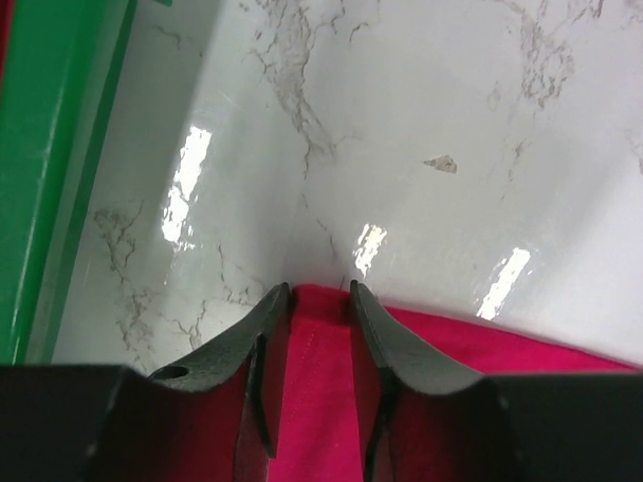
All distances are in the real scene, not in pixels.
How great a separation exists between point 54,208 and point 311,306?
0.305ft

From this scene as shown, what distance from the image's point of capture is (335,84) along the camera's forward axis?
0.420 ft

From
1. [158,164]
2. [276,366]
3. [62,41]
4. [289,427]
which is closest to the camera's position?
[62,41]

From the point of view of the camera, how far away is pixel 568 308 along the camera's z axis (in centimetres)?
16.7

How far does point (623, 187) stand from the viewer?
15.1cm

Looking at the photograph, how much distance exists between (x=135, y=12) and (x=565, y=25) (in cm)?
13.0

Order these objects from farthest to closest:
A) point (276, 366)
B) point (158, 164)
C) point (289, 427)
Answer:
point (289, 427), point (158, 164), point (276, 366)

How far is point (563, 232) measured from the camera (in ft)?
0.51

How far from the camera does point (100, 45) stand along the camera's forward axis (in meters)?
0.07

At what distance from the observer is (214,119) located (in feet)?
0.42

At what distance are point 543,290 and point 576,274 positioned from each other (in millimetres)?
14

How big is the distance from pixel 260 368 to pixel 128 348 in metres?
0.09

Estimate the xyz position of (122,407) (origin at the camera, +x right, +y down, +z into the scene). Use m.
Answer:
(-0.016, 0.014, 0.033)

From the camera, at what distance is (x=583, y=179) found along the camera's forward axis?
0.15m

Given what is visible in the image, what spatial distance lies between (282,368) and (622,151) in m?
0.14

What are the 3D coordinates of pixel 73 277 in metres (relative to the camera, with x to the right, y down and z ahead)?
(-0.085, 0.013, 0.141)

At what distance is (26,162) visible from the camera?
2.69 inches

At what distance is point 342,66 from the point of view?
4.98 inches

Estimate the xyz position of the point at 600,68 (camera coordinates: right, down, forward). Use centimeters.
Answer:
(9.2, -5.7, 13.5)

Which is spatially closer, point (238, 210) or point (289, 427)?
point (238, 210)

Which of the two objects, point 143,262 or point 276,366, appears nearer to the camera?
point 276,366

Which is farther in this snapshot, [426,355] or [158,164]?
[158,164]

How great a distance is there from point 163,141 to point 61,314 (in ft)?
0.24
